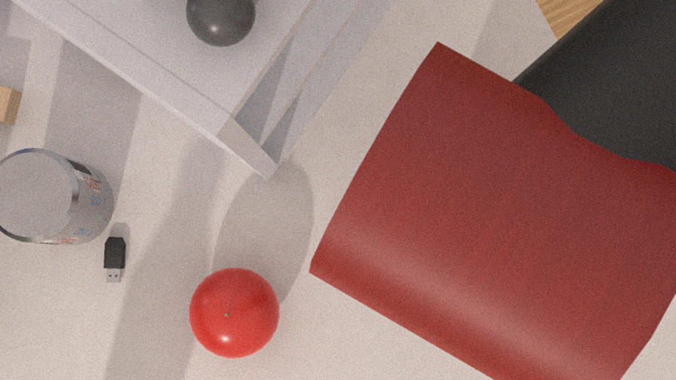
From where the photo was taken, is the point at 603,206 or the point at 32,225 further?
the point at 32,225

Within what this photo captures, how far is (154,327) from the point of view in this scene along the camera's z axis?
84.9 cm

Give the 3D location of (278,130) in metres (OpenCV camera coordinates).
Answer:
(-0.052, -0.052, 0.844)

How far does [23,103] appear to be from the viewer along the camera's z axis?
2.856ft

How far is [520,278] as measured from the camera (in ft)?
0.96

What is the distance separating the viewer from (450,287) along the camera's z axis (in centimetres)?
29.9

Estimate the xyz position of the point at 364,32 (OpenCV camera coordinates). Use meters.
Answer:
(0.023, -0.138, 0.848)

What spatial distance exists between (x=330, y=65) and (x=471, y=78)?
0.54 metres

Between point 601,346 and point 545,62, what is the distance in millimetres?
101

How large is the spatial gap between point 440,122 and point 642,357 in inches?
23.75

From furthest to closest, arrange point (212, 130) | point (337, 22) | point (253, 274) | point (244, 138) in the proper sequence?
point (253, 274), point (337, 22), point (244, 138), point (212, 130)

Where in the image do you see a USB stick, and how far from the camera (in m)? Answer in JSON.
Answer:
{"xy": [115, 258], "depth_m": 0.846}

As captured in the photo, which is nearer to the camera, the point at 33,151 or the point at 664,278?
the point at 664,278

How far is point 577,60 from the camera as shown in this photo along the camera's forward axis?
326mm

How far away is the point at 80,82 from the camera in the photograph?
2.855 feet

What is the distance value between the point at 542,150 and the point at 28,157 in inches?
21.53

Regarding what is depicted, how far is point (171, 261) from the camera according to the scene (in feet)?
2.80

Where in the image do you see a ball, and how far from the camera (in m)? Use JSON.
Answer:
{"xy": [220, 20], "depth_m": 0.537}

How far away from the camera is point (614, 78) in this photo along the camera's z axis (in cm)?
31.8

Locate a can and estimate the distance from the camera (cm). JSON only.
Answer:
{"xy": [52, 198], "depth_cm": 75.1}
